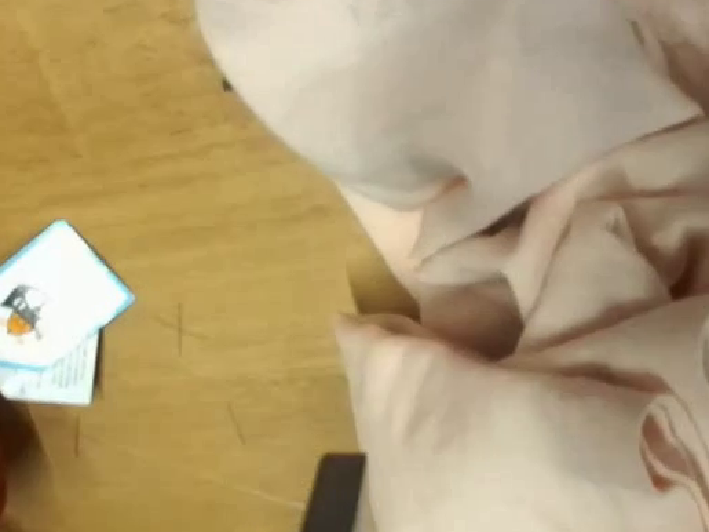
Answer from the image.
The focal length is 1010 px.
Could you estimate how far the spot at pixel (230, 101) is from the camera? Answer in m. The spot at pixel (230, 101) appears at a camera distance of 0.281 metres.
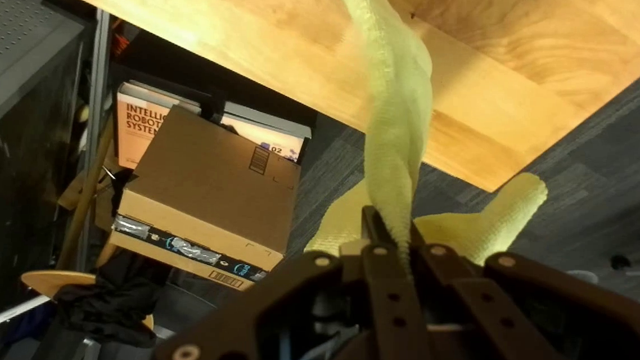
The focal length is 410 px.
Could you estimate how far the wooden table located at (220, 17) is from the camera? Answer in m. The wooden table located at (220, 17) appears at a camera distance of 0.418 metres.
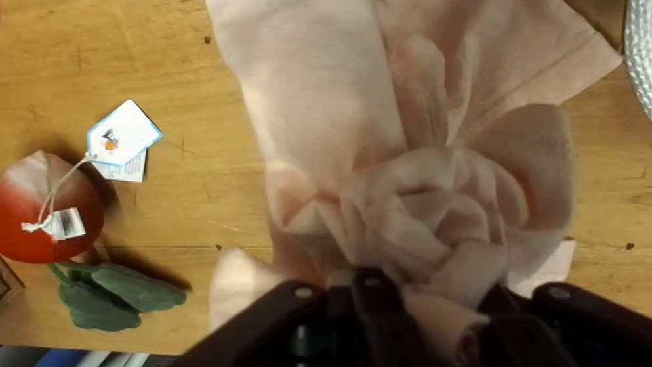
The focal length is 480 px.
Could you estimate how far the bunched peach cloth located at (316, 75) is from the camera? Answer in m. The bunched peach cloth located at (316, 75) appears at a camera distance of 0.166 metres.
